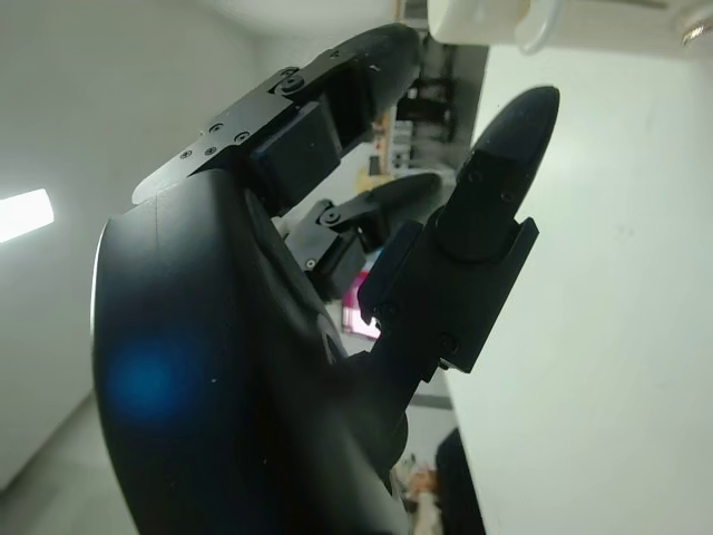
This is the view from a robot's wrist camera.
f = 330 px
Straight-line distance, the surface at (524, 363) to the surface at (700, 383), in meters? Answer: 0.235 m
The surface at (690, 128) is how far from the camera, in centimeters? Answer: 20.3 cm
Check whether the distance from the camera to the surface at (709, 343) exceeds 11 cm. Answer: yes
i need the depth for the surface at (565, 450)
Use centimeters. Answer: 33.3 cm
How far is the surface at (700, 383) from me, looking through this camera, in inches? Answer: 7.7 in
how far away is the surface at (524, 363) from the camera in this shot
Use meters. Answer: 0.424 m
